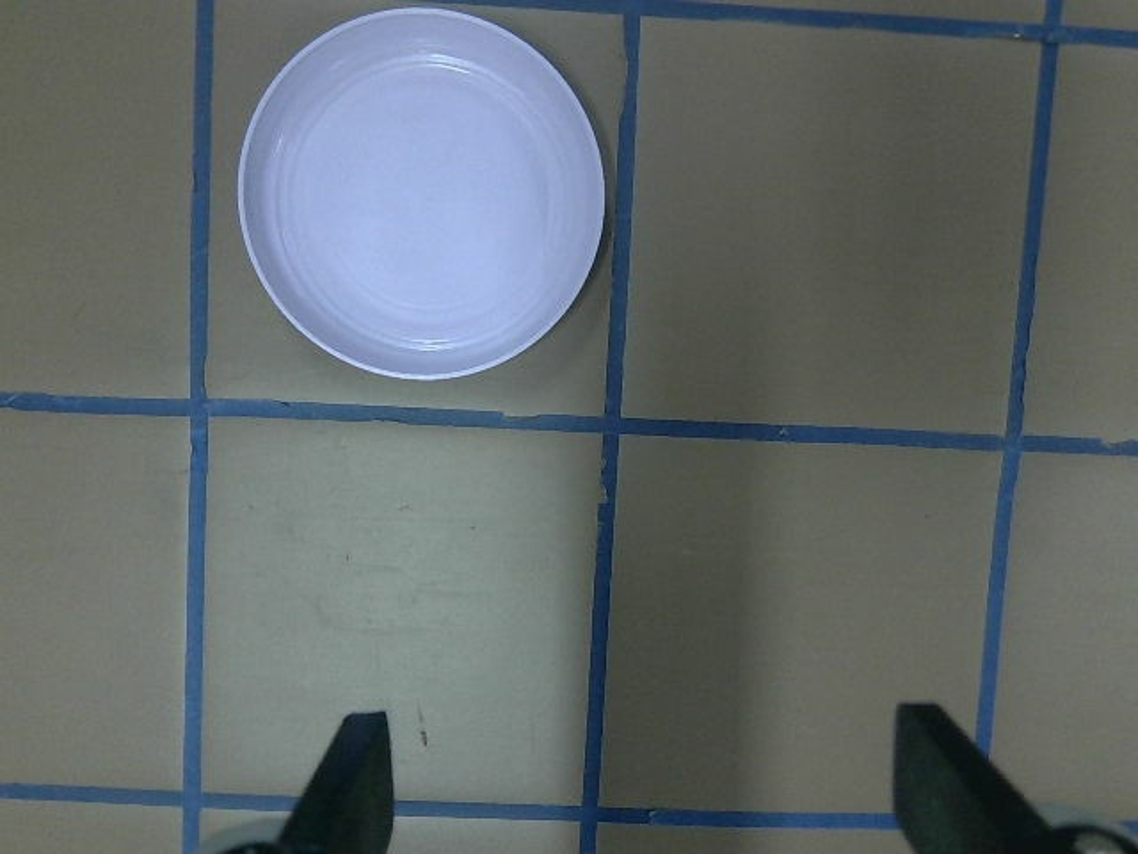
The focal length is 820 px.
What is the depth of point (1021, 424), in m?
0.498
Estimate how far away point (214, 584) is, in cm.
49.5
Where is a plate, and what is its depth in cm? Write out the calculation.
Pixel: (420, 178)
Edges: (239, 193), (603, 193)
Apparent size = 603 − 239 = 364 px
True size ≈ 20.1 cm
Distance = focal length × true size / apparent size = 820 × 20.1 / 364 = 45.3 cm
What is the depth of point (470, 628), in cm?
50.1
